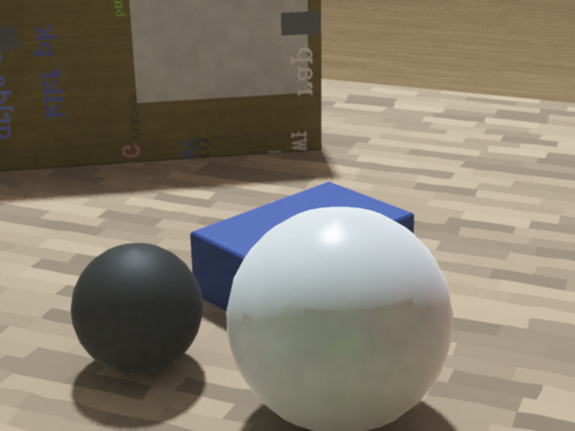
What's the difference between how far pixel (16, 168) is and how far the ball at (136, 308) is from the camera?
Approximately 19.6 centimeters.

Work out how far pixel (286, 40) is from the camera's viewpoint.
Approximately 52.4 centimeters.

depth of pixel (197, 126)
Approximately 53.5 centimeters.

Which has more distance from the camera: pixel (443, 283) or pixel (111, 192)?
Pixel (111, 192).

